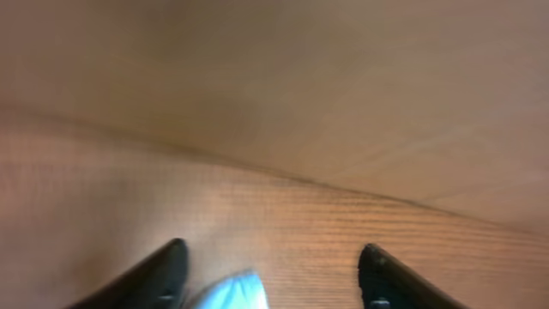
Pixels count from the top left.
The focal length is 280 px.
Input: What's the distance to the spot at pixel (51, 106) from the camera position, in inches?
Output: 7.3
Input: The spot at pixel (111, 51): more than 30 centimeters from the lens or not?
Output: no
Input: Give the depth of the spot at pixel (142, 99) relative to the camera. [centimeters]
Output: 16.7
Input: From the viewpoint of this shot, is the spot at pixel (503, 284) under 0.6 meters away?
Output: yes
